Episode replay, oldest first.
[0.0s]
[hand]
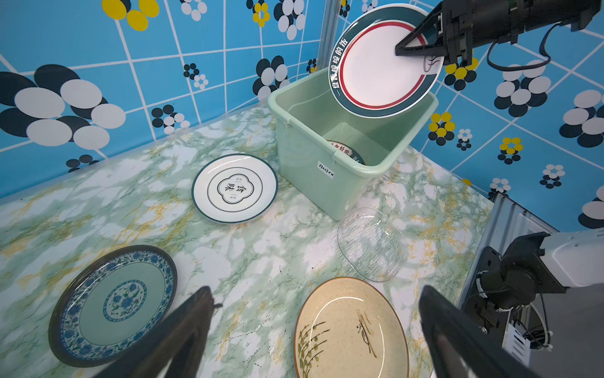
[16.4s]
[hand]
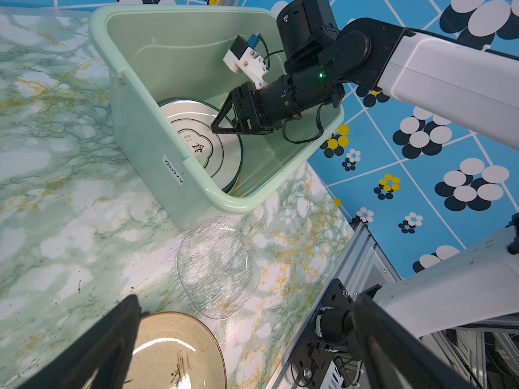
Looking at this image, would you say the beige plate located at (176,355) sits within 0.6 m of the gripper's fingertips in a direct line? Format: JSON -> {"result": true}
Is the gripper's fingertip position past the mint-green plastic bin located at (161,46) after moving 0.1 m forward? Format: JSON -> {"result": false}
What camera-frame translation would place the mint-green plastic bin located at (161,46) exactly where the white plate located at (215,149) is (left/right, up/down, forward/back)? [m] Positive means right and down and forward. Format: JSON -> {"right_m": 0.062, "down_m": 0.119, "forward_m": 0.110}
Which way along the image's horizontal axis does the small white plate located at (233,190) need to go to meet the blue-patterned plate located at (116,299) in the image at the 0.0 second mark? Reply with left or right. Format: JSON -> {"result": "left"}
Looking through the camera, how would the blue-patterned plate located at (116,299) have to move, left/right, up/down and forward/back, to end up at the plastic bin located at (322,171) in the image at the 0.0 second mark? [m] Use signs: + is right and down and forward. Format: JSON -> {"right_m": 0.320, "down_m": -0.187, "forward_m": 0.073}
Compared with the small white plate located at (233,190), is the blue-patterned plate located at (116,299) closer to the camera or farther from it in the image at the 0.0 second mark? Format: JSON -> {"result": "closer"}
